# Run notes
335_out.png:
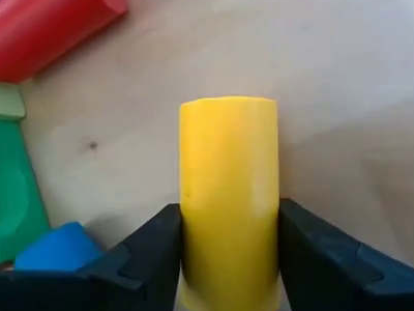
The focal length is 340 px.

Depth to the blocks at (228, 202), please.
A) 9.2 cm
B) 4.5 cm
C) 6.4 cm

A) 9.2 cm

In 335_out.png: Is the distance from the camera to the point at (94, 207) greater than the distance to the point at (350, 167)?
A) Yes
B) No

A) Yes

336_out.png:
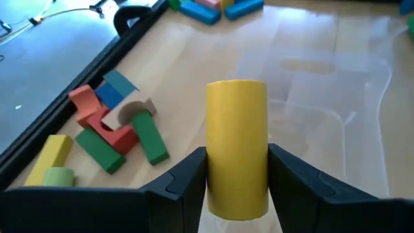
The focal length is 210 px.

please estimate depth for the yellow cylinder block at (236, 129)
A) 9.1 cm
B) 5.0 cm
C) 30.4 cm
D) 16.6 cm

A) 9.1 cm

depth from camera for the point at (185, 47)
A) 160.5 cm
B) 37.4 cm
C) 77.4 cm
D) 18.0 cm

B) 37.4 cm

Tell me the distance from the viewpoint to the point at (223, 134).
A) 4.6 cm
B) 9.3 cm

B) 9.3 cm

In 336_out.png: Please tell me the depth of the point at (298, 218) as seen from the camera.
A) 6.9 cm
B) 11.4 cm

A) 6.9 cm

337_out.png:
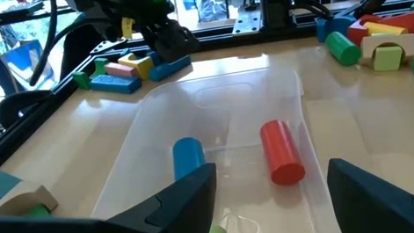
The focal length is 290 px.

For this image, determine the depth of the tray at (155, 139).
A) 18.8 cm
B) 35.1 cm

B) 35.1 cm

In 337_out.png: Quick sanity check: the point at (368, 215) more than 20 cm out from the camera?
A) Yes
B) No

B) No

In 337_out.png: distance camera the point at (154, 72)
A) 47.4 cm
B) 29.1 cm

A) 47.4 cm

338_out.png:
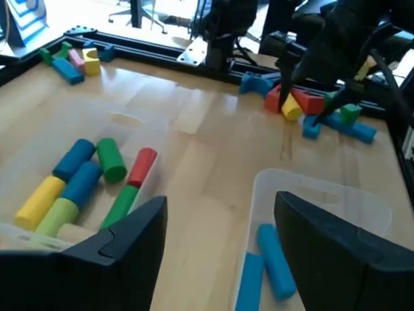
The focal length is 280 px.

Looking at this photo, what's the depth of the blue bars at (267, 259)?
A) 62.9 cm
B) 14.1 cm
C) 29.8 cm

C) 29.8 cm

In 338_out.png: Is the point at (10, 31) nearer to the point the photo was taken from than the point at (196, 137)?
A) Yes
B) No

B) No

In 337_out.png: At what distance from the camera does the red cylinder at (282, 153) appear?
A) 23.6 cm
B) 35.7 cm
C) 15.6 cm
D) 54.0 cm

A) 23.6 cm

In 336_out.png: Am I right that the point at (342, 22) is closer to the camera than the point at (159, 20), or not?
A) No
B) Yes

B) Yes

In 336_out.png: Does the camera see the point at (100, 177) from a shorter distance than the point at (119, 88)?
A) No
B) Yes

B) Yes

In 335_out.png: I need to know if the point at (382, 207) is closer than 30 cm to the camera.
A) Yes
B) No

A) Yes

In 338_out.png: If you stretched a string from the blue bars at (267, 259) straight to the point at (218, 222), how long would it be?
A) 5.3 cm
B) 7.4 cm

B) 7.4 cm

